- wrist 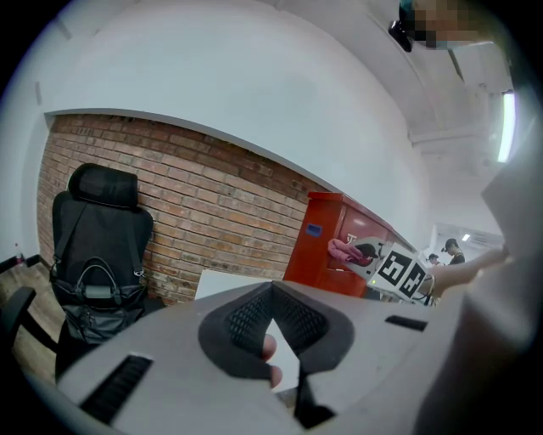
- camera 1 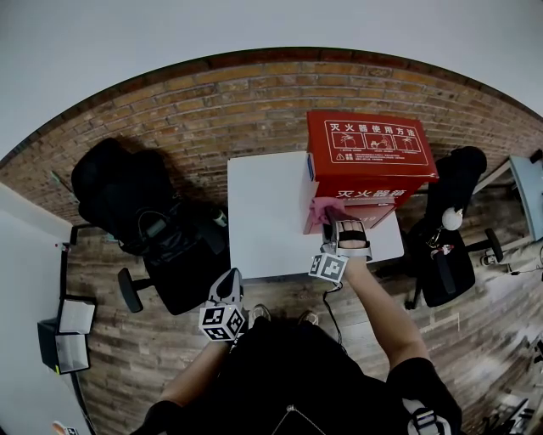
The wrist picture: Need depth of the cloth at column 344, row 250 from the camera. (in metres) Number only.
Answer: 0.295
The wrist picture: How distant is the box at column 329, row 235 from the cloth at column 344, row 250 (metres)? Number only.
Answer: 0.069
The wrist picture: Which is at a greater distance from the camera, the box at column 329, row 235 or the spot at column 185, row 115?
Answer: spot at column 185, row 115
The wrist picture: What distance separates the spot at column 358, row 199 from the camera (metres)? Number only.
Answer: 0.788
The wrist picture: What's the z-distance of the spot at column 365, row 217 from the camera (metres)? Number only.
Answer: 0.372
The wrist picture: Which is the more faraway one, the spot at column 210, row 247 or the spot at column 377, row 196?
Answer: spot at column 377, row 196
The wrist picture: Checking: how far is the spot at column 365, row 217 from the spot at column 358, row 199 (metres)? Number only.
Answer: 0.524
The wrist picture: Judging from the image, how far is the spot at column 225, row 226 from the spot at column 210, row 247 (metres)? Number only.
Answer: 0.151
